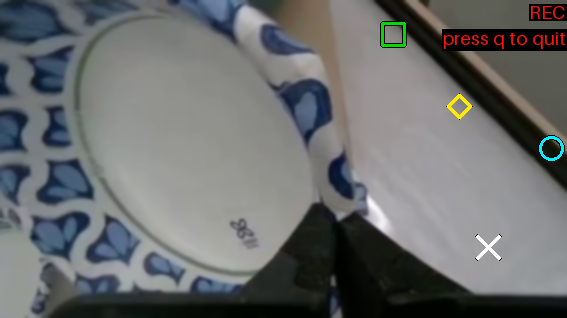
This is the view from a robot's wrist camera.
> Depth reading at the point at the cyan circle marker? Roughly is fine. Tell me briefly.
Around 43 centimeters.
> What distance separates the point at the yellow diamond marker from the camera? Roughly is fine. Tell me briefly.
Looks like 48 centimeters.
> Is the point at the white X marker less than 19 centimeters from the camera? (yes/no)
no
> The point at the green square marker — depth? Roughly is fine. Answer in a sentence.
That's 55 centimeters.
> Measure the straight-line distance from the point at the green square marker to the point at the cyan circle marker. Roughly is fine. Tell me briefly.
Around 27 centimeters, point to point.
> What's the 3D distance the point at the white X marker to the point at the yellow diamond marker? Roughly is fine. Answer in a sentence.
It's about 19 centimeters.
